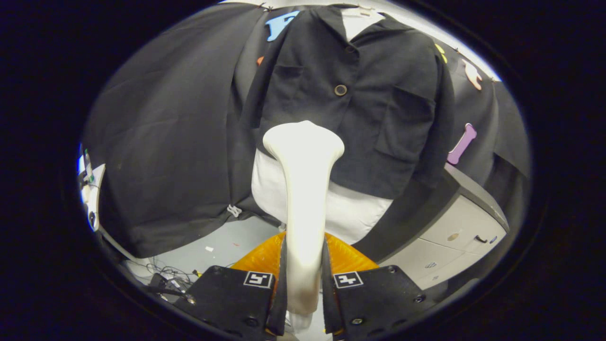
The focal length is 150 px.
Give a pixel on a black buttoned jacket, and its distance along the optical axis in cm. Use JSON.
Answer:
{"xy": [360, 104], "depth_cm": 25.0}

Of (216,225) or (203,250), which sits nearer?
(203,250)

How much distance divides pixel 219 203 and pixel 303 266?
127.5 cm

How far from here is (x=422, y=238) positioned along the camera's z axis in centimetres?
25.2

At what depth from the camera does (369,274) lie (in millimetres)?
62

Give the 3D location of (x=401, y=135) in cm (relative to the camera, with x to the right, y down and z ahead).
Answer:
(17.6, -8.1, 23.9)

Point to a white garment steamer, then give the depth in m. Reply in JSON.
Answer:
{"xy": [304, 189], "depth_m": 0.139}

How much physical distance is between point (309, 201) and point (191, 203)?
1.176 metres

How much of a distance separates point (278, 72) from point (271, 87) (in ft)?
0.161

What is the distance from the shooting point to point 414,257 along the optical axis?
0.892ft

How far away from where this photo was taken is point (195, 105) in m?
0.566

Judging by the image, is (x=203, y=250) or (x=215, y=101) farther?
(x=203, y=250)

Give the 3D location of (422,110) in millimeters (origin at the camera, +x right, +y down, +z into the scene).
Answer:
(220, -137, 204)

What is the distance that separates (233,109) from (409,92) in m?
0.934

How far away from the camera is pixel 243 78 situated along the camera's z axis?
690 mm

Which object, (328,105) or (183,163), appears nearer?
(328,105)

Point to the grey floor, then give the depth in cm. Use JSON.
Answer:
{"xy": [227, 241], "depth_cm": 103.0}

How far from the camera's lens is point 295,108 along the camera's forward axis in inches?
11.42

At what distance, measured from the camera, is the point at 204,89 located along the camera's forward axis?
1.804 ft

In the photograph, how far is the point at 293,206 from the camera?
13.4 centimetres
